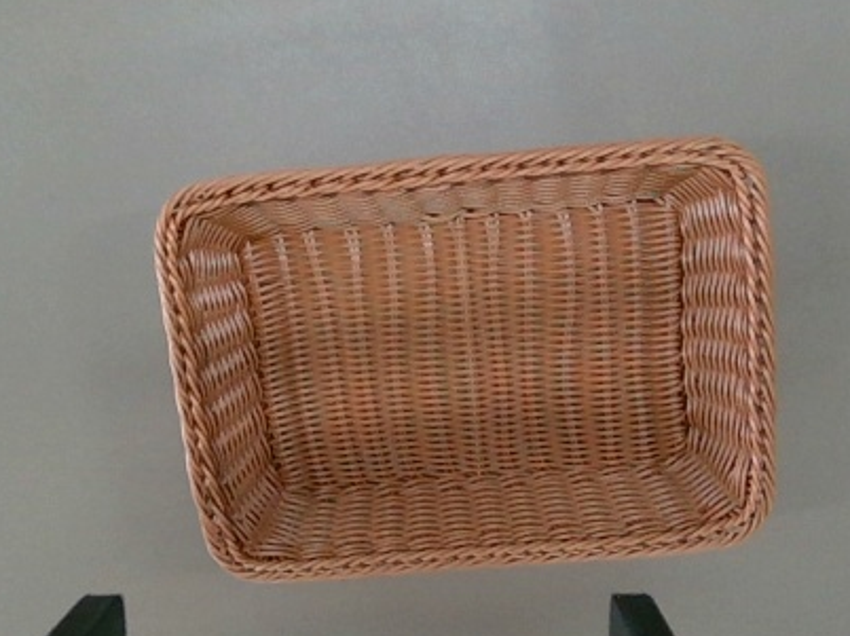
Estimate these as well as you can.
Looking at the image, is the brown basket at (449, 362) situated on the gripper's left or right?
right
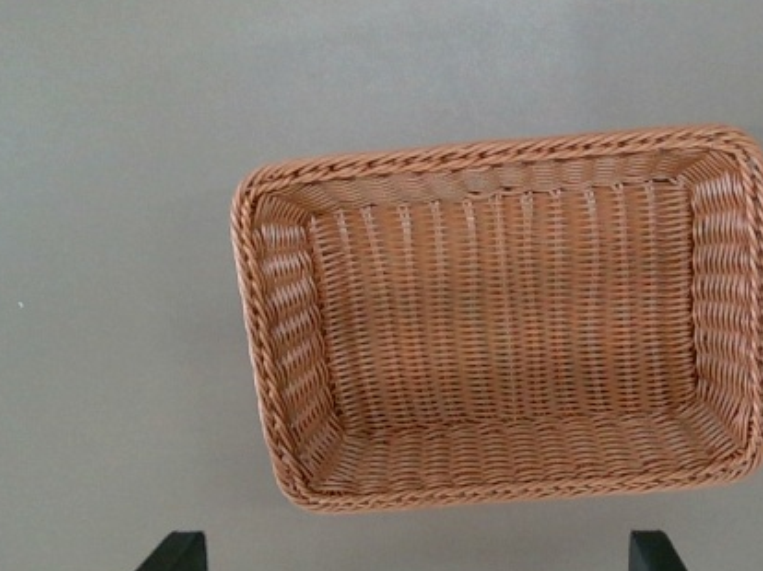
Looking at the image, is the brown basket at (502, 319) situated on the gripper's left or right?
right
